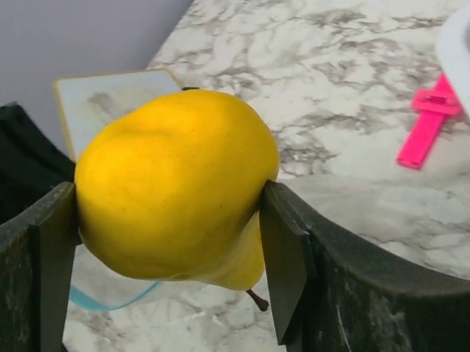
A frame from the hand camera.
The camera is separated from the yellow pear by 12.3 cm.
Edge to edge, the yellow pear spans 5.7 cm.
